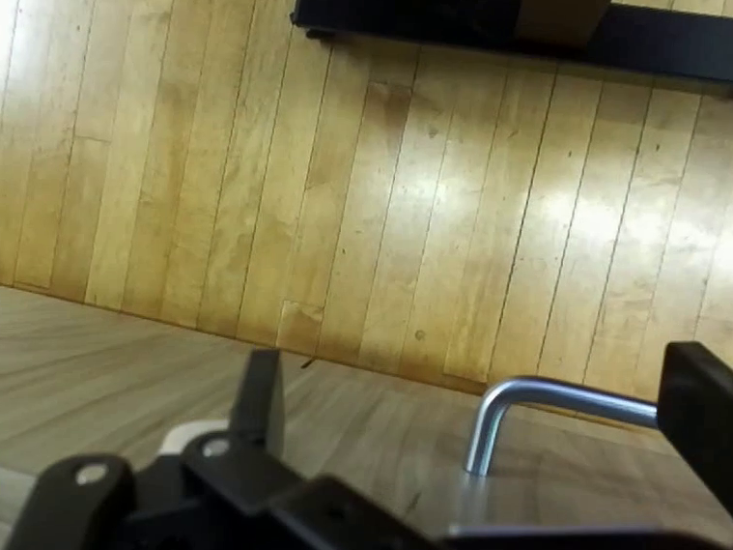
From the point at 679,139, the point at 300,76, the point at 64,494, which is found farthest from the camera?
the point at 300,76

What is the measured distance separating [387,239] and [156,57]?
0.408 m

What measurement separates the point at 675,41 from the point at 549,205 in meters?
0.230

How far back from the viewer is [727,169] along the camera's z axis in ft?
2.889

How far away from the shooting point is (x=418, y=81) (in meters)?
0.924

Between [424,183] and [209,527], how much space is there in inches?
33.22

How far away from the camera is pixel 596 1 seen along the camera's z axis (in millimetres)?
680

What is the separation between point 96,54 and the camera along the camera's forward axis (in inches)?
38.82

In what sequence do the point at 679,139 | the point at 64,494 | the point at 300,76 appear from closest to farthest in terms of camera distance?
1. the point at 64,494
2. the point at 679,139
3. the point at 300,76

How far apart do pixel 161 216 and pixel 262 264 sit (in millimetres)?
160

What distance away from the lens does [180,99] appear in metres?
0.970

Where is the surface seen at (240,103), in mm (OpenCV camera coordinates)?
(-171, -232, 959)

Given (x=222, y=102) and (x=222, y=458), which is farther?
(x=222, y=102)

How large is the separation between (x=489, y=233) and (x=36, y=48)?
2.262 feet

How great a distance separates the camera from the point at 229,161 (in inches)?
37.94

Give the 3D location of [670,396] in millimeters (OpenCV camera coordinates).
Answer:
(67, 27, 158)

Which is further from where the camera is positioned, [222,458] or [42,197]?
[42,197]

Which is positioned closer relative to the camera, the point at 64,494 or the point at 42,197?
the point at 64,494

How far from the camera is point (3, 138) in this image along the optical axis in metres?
1.010

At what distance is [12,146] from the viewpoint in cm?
100.8

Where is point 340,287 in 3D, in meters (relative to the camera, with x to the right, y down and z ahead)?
(-0.036, 0.017, 0.947)

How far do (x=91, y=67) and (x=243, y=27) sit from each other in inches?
8.98

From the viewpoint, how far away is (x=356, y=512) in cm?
8.7
